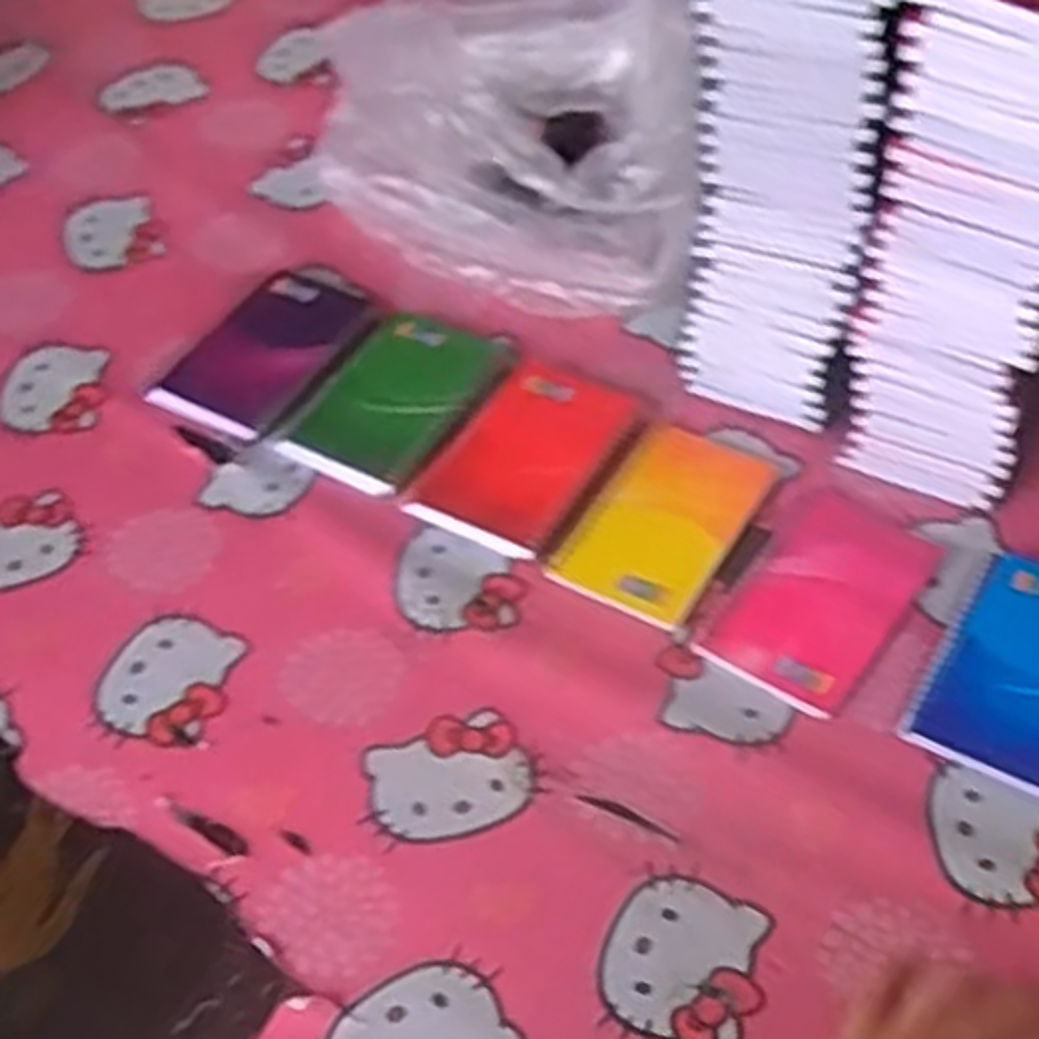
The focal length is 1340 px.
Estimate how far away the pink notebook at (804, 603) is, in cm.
71.3
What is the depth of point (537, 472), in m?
0.78
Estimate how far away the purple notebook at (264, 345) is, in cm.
84.6
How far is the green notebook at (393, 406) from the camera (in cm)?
81.3
